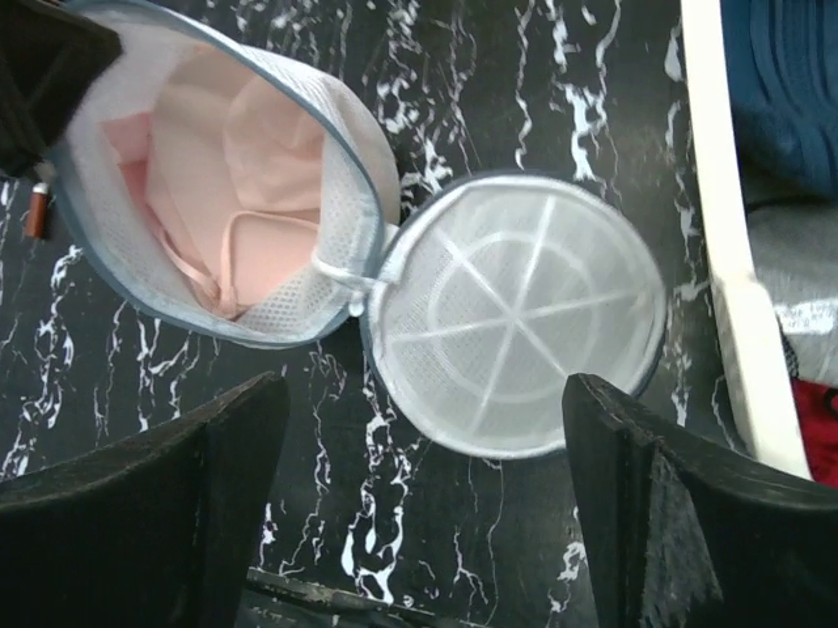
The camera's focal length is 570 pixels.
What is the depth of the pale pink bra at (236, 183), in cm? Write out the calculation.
Physical size ~ 11.6 cm
Endpoints: (163, 88), (301, 267)
Size in pixels = sqrt((301 - 163)**2 + (267 - 88)**2) = 226 px
Distance = focal length * physical size / size in pixels = 570 * 11.6 / 226 = 29.3 cm
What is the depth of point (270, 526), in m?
0.382
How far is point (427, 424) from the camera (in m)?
0.310
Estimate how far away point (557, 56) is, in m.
0.360
